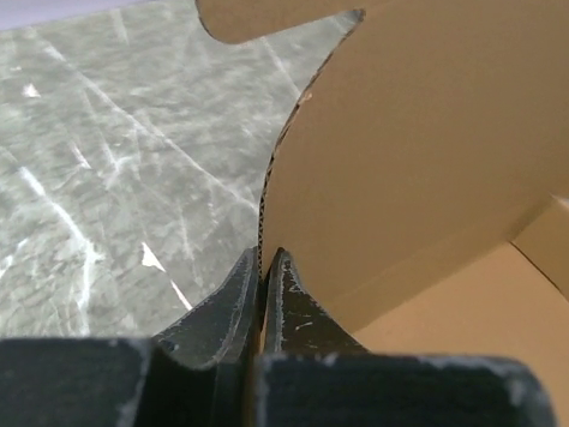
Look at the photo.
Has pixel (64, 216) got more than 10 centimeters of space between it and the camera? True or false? true
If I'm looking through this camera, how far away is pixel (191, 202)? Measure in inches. Its depth is about 14.6 inches.
